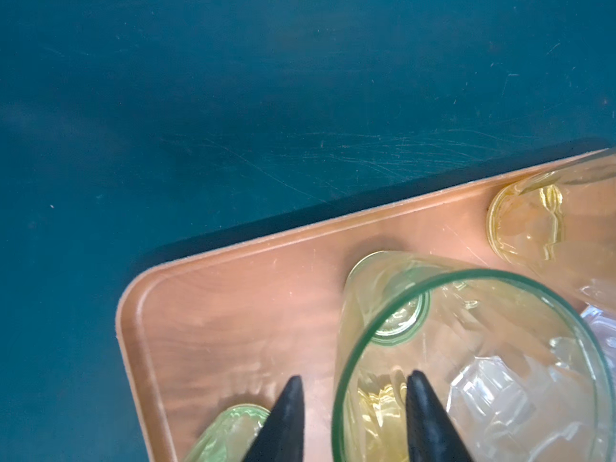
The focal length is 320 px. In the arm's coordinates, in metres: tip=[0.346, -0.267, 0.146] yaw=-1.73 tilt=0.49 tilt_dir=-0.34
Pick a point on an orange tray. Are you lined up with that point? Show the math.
Orange tray: at (226, 317)
Going straight down, the gripper lands at: (331, 284)
Gap right in the image ≈ -0.071 m
Gap up in the image ≈ -0.019 m
Image right, in the arm's axes = (cos(yaw), sin(yaw)) = (cos(-1.73), sin(-1.73)) = (-0.159, -0.987)
Image up, in the arm's axes = (-sin(yaw), cos(yaw)) = (0.987, -0.159)
Move = gap right × image right + gap up × image up = -0.071 × (-0.159, -0.987) + (-0.019) × (0.987, -0.159) = (-0.007, 0.073) m
Goal = tip + move = (0.346, -0.267) + (-0.007, 0.073) = (0.339, -0.194) m
Length of the move = √((-0.007)² + 0.073²) = 0.073 m
Lined up (within 0.02 m)? 0.073 ≥ 0.02, so no
